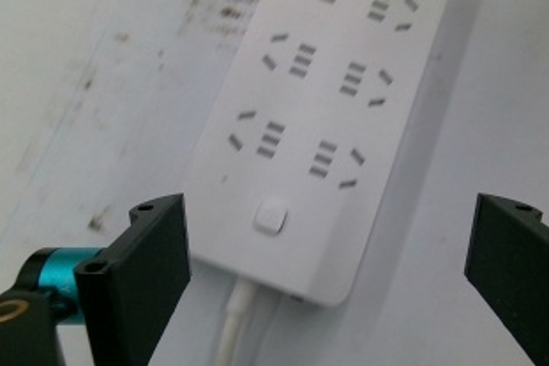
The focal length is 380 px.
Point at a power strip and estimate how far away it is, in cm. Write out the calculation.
Pixel: (290, 165)
Edge pixels: (219, 98), (395, 157)
Apparent size = √((395 - 219)² + (157 - 98)²) = 186 px
Real size ≈ 8.4 cm
Distance = focal length × real size / apparent size = 380 × 8.4 / 186 = 17.2 cm
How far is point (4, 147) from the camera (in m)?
0.195
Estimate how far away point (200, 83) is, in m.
0.205
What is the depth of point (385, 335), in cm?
18.9
